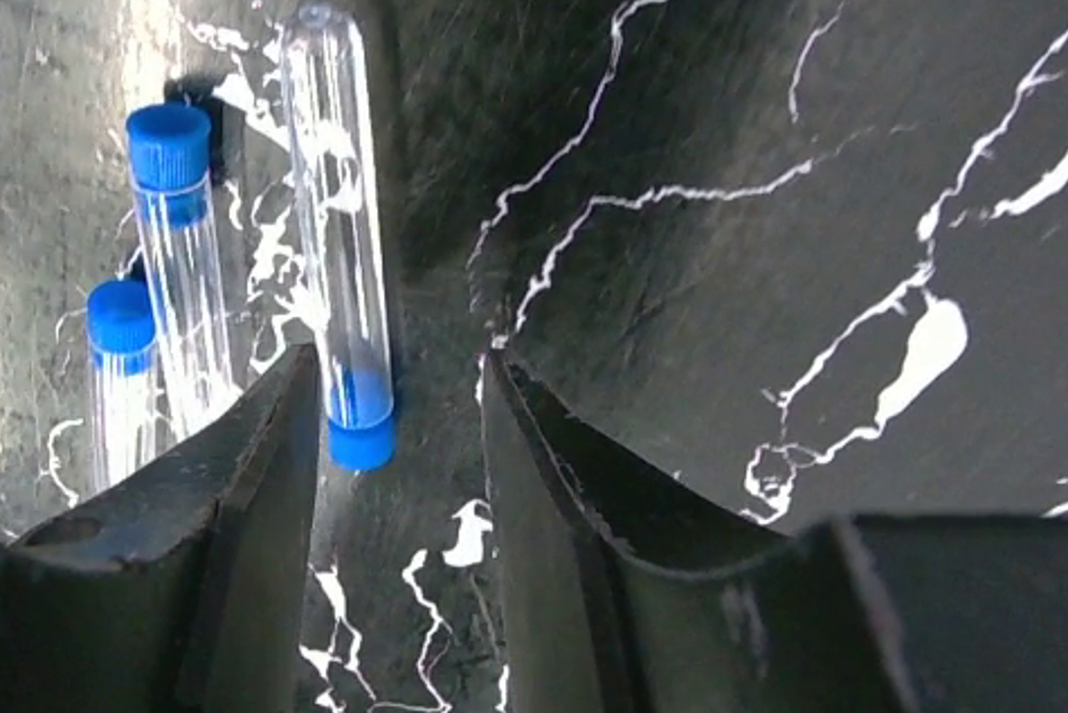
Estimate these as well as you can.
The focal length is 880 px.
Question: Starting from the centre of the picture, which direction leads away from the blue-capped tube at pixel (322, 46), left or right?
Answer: right

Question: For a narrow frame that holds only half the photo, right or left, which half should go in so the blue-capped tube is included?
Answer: left

